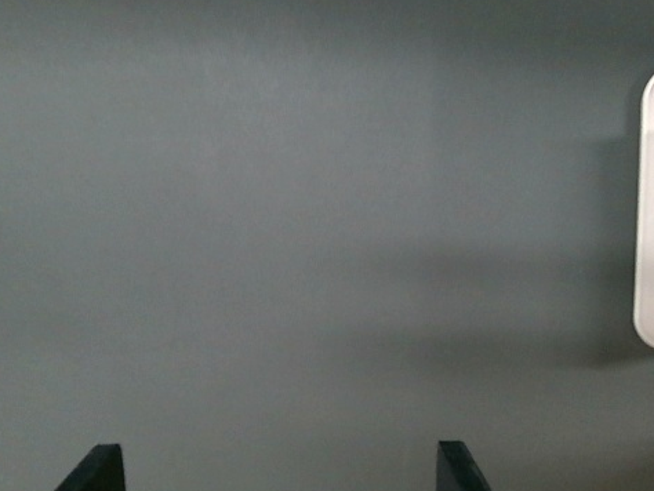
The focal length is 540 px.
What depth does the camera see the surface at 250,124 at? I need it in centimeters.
That's 51.2 cm.

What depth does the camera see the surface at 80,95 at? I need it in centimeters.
That's 52.0 cm.

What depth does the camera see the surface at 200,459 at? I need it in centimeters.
That's 58.3 cm.

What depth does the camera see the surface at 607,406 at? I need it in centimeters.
That's 53.4 cm.

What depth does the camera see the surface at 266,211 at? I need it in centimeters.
That's 52.6 cm.

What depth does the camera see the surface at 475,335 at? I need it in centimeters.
That's 53.1 cm.

